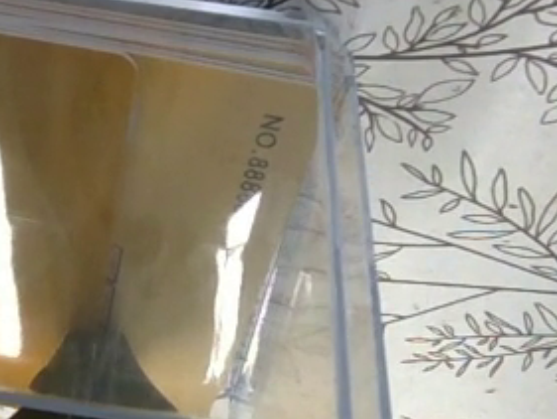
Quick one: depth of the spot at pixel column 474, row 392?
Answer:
6.8in.
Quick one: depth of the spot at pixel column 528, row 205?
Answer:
5.4in.
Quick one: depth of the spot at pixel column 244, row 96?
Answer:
4.5in.
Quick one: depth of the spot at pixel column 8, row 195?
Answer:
4.6in.
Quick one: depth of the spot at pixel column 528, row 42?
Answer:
4.6in.
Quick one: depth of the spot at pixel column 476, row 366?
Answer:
6.5in.
